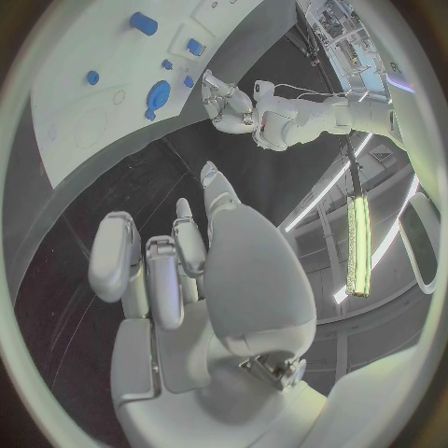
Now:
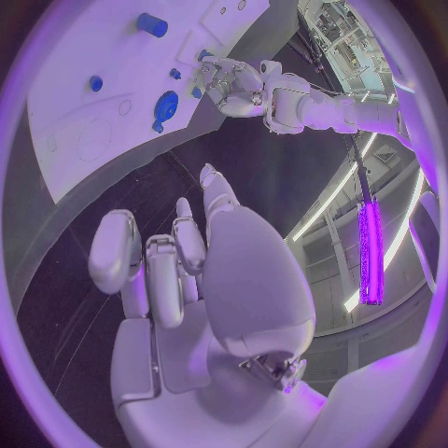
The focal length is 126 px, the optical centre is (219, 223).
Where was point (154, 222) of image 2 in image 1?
[147, 208]
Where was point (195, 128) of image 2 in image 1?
[187, 116]
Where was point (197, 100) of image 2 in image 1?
[189, 89]
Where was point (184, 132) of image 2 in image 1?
[176, 119]
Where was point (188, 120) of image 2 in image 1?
[180, 108]
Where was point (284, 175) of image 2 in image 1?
[277, 166]
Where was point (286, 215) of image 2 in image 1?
[278, 205]
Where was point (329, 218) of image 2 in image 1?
[321, 212]
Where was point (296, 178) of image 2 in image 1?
[289, 169]
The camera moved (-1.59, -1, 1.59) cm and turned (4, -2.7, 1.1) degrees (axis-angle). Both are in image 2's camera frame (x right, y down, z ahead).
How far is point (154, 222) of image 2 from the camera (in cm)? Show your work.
Same point in image 1: (147, 208)
Lens distortion: too large to triangulate
Estimated depth ≈ 75.6 cm
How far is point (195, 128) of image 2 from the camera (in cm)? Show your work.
Same point in image 1: (187, 116)
Lens distortion: too large to triangulate
Estimated depth ≈ 46.6 cm
